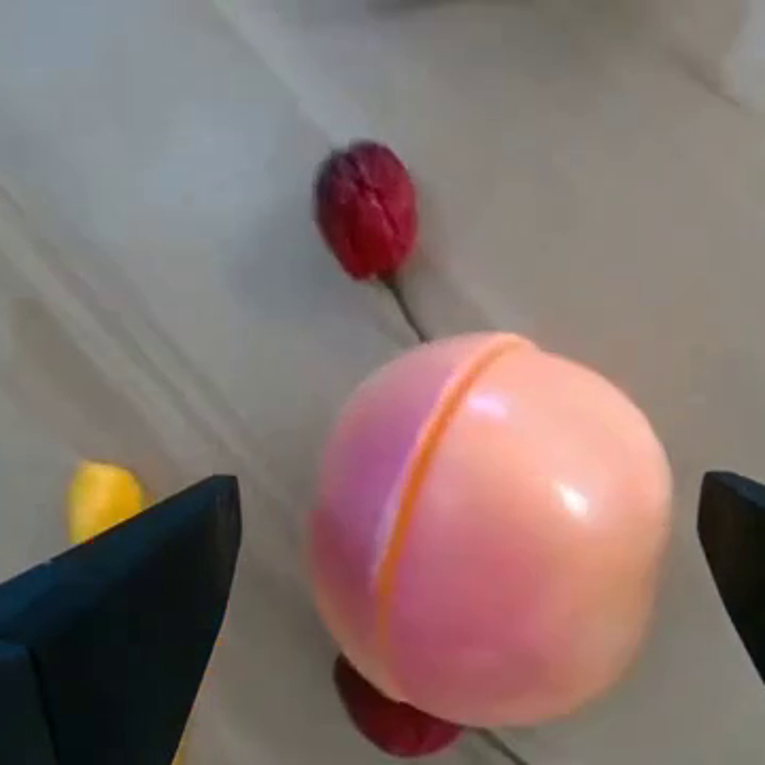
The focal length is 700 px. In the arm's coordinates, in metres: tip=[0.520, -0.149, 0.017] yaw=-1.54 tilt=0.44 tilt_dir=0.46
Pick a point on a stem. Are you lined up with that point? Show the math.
Stem: pixel (392, 285)
Where the gripper would land: (479, 505)
Error right in the picture: about -0.017 m
Error up in the picture: about 0.037 m
Picture right, in the arm's axes = (cos(yaw), sin(yaw)) = (cos(-1.54), sin(-1.54)) = (0.031, -1.000)
Picture up, in the arm's axes = (-sin(yaw), cos(yaw)) = (1.000, 0.031)
Move = error right * picture right + error up * picture up = -0.017 * (0.031, -1.000) + 0.037 * (1.000, 0.031) = (0.036, 0.018) m
New position = tip + move = (0.520, -0.149) + (0.036, 0.018) = (0.556, -0.131) m
Length of the move = sqrt(0.036^2 + 0.018^2) = 0.040 m
Lined up (within 0.02 m)? 0.040 >= 0.02, so no
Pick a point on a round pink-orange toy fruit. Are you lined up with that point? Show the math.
Round pink-orange toy fruit: pixel (491, 513)
Where the gripper would land: (479, 505)
Error right in the picture: about 0.004 m
Error up in the picture: about 0.003 m
Picture right, in the arm's axes = (cos(yaw), sin(yaw)) = (cos(-1.54), sin(-1.54)) = (0.031, -1.000)
Picture up, in the arm's axes = (-sin(yaw), cos(yaw)) = (1.000, 0.031)
Move = error right * picture right + error up * picture up = 0.004 * (0.031, -1.000) + 0.003 * (1.000, 0.031) = (0.003, -0.004) m
New position = tip + move = (0.520, -0.149) + (0.003, -0.004) = (0.523, -0.153) m
Length of the move = sqrt(0.003^2 + (-0.004)^2) = 0.005 m
Lined up (within 0.02 m)? 0.005 < 0.02, so yes
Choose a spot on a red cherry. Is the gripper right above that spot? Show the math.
Red cherry: pixel (364, 183)
Where the gripper would land: (479, 505)
Error right in the picture: about -0.018 m
Error up in the picture: about 0.051 m
Picture right, in the arm's axes = (cos(yaw), sin(yaw)) = (cos(-1.54), sin(-1.54)) = (0.031, -1.000)
Picture up, in the arm's axes = (-sin(yaw), cos(yaw)) = (1.000, 0.031)
Move = error right * picture right + error up * picture up = -0.018 * (0.031, -1.000) + 0.051 * (1.000, 0.031) = (0.050, 0.020) m
New position = tip + move = (0.520, -0.149) + (0.050, 0.020) = (0.570, -0.129) m
Length of the move = sqrt(0.050^2 + 0.020^2) = 0.054 m
Lined up (within 0.02 m)? 0.054 >= 0.02, so no
